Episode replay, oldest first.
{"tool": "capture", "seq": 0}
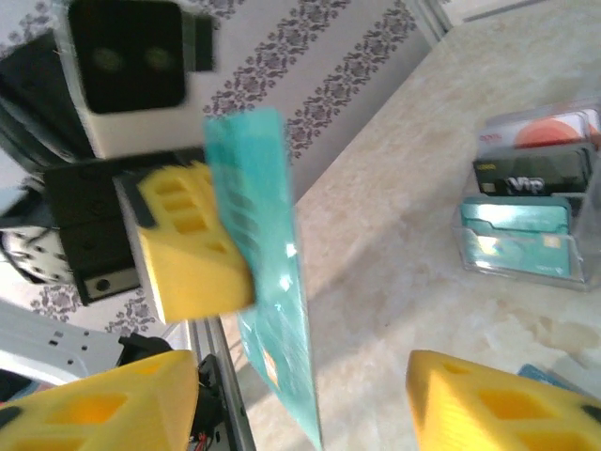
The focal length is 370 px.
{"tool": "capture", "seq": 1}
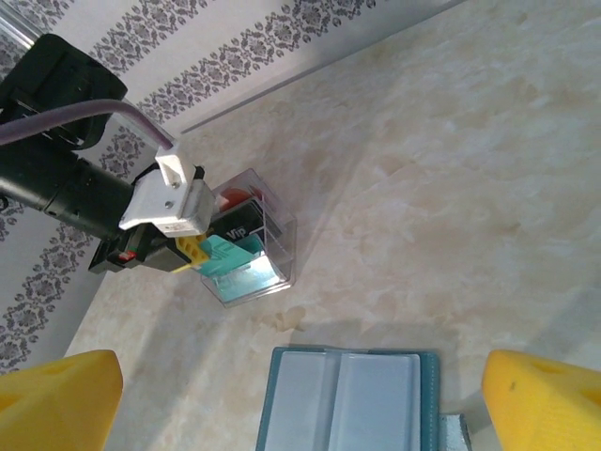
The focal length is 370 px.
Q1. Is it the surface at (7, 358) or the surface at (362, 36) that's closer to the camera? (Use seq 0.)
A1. The surface at (7, 358) is closest.

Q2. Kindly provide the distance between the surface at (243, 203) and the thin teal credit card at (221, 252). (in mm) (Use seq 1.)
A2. Somewhere around 60mm.

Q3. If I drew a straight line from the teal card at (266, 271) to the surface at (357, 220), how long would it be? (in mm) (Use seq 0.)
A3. They're about 442mm apart.

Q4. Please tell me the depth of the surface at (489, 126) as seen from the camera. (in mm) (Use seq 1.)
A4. 350mm or so.

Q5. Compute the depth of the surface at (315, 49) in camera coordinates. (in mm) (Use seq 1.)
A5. Its depth is about 618mm.

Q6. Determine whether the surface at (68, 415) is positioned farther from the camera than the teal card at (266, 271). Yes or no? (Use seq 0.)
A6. No

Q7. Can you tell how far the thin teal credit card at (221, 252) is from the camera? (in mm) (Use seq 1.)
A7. Estimated at 403mm.

